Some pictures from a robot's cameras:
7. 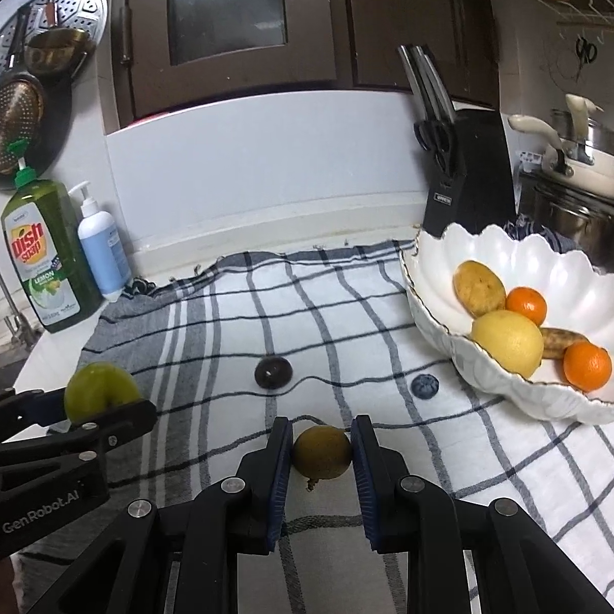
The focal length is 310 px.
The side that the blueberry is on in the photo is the right.
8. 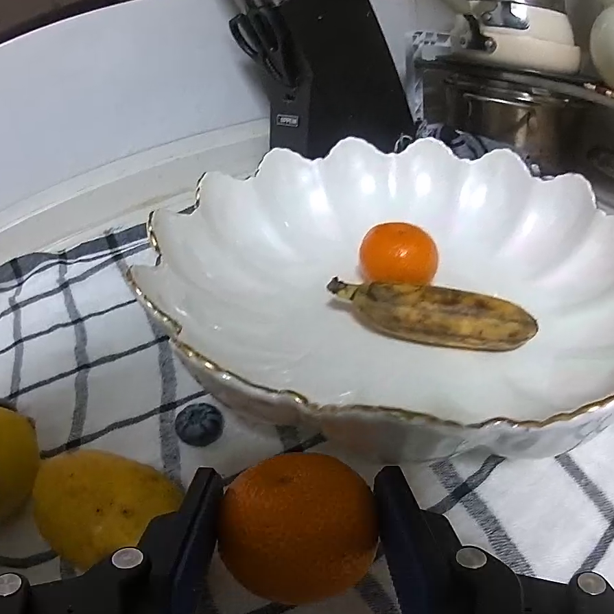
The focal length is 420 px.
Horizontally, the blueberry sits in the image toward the left.
